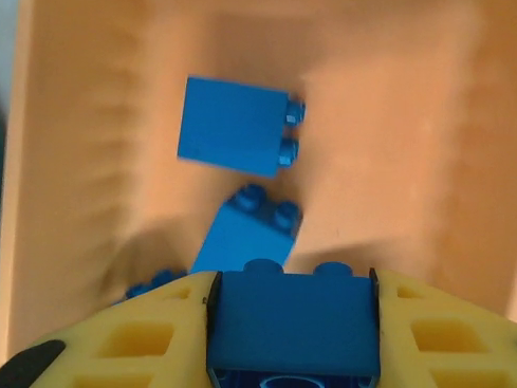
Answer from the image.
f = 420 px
> The blue lego at 235,126 width? Measure in millimeters.
Roughly 32 mm.
> How much distance separates the camera from the blue brick at 298,330? Measure in millimeters.
Somewhere near 66 mm.
